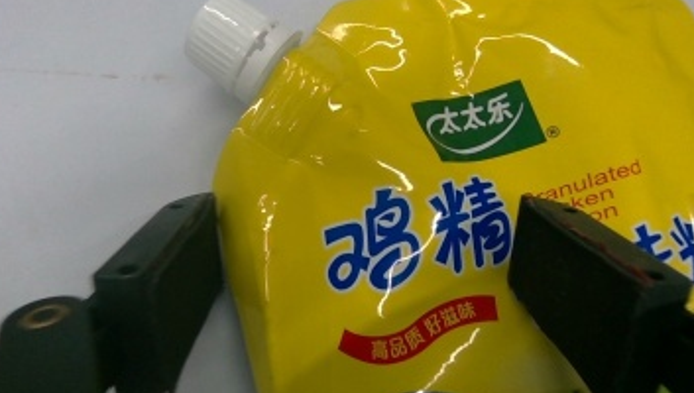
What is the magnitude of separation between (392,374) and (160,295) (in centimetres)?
5.3

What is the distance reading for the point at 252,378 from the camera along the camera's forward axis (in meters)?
0.10

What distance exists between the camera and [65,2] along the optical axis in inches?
4.93

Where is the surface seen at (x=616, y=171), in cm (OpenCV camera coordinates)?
(6.9, -0.6, 11.2)

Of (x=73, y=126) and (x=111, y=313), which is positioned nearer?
(x=111, y=313)

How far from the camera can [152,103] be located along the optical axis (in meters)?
0.12

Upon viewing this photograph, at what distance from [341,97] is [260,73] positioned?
0.066 ft

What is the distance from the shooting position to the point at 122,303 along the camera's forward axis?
0.199ft

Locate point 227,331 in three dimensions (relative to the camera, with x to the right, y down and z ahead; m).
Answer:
(-0.028, 0.032, 0.099)

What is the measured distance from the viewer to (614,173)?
11.2 centimetres

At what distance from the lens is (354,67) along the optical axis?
11.1 cm

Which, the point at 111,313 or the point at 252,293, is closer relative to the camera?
the point at 111,313

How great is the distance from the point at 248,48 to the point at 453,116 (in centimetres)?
5.5

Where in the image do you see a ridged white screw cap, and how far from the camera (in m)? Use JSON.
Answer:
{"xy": [229, 40], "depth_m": 0.100}

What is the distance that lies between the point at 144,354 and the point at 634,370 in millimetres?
75

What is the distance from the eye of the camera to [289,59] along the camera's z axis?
0.10 meters

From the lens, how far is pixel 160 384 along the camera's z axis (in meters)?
0.07

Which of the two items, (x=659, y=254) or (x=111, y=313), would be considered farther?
(x=659, y=254)

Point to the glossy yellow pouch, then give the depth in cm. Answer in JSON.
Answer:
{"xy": [459, 219], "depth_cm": 10.4}
